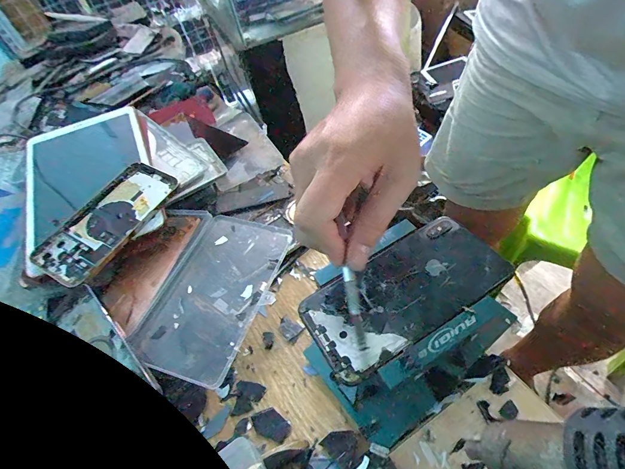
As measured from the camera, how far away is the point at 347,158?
210 millimetres

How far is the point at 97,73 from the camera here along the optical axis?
0.807 meters

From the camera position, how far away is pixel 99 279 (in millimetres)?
348

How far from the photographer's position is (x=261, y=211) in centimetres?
43.1

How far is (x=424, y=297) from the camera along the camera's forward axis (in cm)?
25.6

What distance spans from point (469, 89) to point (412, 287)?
36.4cm

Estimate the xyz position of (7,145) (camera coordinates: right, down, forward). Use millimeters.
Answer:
(-570, -166, 642)

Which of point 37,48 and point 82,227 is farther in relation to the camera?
point 37,48

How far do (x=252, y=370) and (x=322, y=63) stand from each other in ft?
2.526

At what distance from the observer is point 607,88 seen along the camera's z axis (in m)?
0.351

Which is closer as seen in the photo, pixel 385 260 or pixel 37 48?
pixel 385 260

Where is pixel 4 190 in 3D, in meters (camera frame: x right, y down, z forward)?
(-0.465, -0.066, 0.518)

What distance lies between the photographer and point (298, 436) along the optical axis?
0.896 feet

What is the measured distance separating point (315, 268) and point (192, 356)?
149 millimetres

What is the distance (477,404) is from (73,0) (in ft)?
6.209

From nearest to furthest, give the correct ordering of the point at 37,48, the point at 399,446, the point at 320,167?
the point at 320,167, the point at 399,446, the point at 37,48

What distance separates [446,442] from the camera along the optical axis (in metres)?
0.248

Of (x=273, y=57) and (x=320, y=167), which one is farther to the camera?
(x=273, y=57)

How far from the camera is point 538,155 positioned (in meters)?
0.474

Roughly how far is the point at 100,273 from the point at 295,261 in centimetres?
20.0

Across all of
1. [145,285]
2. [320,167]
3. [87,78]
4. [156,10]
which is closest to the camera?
[320,167]

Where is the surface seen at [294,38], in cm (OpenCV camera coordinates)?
(-4.2, -45.8, 80.1)

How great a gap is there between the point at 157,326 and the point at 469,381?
280 millimetres
